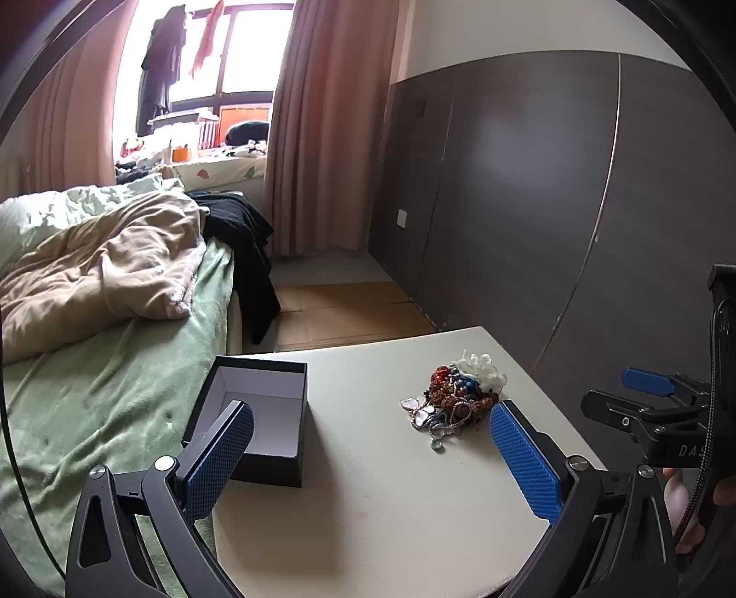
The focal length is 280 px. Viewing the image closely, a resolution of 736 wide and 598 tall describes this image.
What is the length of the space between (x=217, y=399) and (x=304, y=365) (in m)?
0.11

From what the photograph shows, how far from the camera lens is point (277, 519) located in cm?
19.2

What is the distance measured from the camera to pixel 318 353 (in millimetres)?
387

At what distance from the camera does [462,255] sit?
1020 mm

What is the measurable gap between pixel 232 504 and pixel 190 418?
87 mm

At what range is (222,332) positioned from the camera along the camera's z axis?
48.9 cm

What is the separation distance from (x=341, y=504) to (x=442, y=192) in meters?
1.15

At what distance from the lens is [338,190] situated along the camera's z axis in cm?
154.1

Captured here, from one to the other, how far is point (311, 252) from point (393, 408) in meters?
1.59

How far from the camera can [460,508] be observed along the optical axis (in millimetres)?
218

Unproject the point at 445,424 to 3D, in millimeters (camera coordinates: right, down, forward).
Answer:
(88, 121, 305)

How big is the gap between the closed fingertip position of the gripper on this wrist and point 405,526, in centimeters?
16.9

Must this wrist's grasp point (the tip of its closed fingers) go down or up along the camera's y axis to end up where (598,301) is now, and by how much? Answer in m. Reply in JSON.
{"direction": "up", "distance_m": 0.079}

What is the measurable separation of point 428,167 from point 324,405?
118.1 cm

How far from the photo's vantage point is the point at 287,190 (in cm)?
140.1

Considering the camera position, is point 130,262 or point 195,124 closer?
point 130,262

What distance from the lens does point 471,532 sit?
0.642 ft

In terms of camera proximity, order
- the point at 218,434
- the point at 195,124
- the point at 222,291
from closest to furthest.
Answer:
1. the point at 218,434
2. the point at 222,291
3. the point at 195,124

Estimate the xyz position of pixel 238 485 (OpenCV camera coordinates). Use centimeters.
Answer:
(-12.2, 15.4, 21.1)

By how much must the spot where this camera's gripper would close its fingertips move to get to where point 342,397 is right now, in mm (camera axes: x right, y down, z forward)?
(-33, 57, 196)

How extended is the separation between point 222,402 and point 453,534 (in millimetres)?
280

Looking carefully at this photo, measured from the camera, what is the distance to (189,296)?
448mm

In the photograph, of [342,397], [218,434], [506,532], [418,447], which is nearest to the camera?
[218,434]

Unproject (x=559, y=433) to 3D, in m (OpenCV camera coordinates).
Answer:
(0.251, 0.150, 0.292)

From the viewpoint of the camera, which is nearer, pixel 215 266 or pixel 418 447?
pixel 418 447

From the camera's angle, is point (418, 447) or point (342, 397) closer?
point (418, 447)

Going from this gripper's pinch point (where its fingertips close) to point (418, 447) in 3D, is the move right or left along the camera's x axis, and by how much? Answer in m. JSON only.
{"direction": "right", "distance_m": 0.053}
